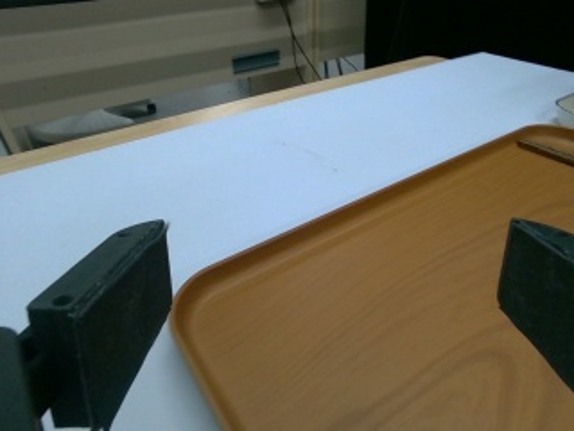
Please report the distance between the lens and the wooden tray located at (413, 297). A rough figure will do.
207 mm

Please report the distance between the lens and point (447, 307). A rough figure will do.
199 mm

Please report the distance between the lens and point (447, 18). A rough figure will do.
1273 mm

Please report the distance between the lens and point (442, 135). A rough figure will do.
376 mm

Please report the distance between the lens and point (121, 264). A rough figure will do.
76 mm

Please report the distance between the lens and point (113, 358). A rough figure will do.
71 mm

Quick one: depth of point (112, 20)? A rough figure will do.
1183 mm

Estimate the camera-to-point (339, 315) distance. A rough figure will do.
199 mm

